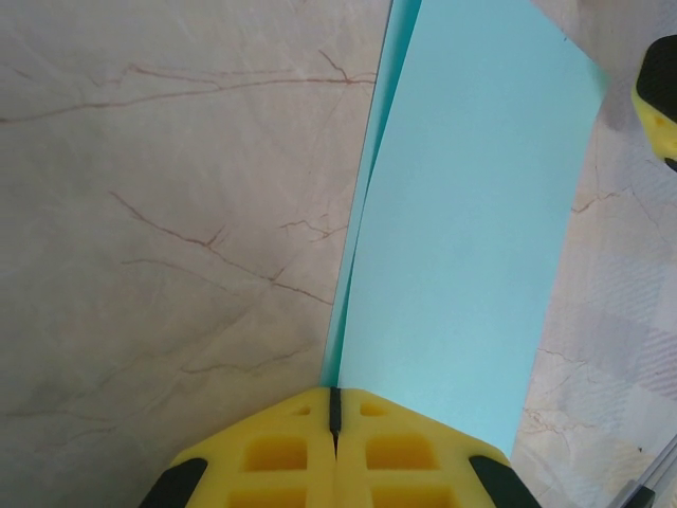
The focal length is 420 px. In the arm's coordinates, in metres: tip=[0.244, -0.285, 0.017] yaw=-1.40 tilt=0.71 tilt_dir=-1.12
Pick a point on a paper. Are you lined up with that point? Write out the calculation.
Paper: pixel (497, 101)
Going straight down, the gripper lands at: (329, 407)
Gap right in the image ~ 0.054 m
Gap up in the image ~ 0.068 m
Image right, in the arm's axes = (cos(yaw), sin(yaw)) = (cos(-1.40), sin(-1.40)) = (0.170, -0.985)
Image up, in the arm's axes = (-sin(yaw), cos(yaw)) = (0.985, 0.170)
Move = gap right * image right + gap up * image up = 0.054 * (0.170, -0.985) + 0.068 * (0.985, 0.170) = (0.076, -0.042) m
New position = tip + move = (0.244, -0.285) + (0.076, -0.042) = (0.320, -0.327) m
Distance to move = sqrt(0.076**2 + (-0.042)**2) = 0.087 m
Lined up (within 0.02 m)? 0.087 >= 0.02, so no
